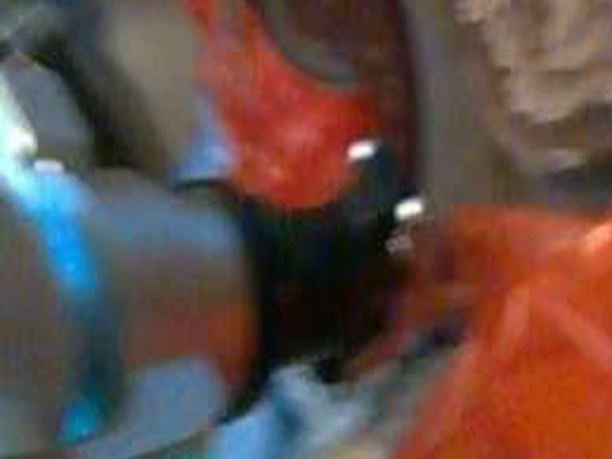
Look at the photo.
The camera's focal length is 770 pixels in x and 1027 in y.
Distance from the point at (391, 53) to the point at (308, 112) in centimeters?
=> 29.7 centimetres.
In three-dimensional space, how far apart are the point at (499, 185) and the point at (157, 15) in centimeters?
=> 166.3 centimetres.
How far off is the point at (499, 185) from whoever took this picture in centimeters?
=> 92.3 centimetres.
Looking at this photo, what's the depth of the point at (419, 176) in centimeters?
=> 99.5 centimetres.
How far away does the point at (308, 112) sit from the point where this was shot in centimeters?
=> 122.3 centimetres.
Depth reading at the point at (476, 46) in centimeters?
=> 80.3 centimetres.
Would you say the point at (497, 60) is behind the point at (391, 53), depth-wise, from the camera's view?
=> No.
